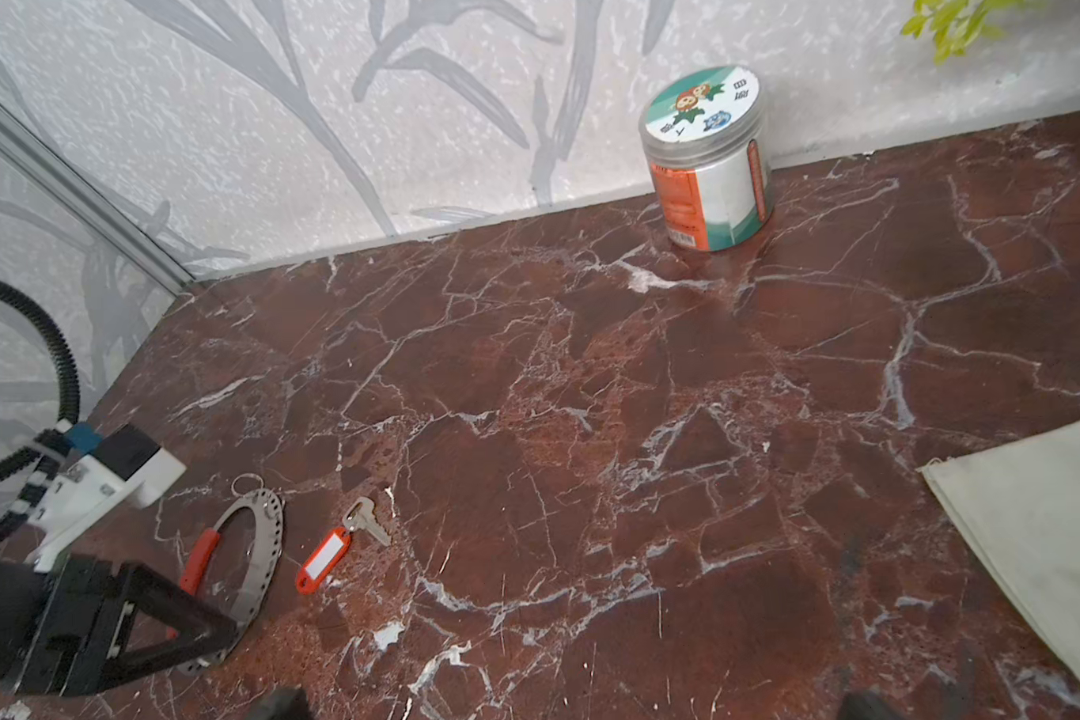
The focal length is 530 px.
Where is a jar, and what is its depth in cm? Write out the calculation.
Position in the image: (703, 119)
Edges: (650, 170), (760, 150)
Span in the image = √((760 − 650)² + (170 − 150)²) = 112 px
True span ≈ 7.2 cm
Distance = focal length × true span ÷ span in the image = 530 × 7.2 ÷ 112 = 34.1 cm
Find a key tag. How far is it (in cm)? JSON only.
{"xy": [308, 581], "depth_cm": 37.6}
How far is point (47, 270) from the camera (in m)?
0.667
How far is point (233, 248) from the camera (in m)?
0.723
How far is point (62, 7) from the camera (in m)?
0.500
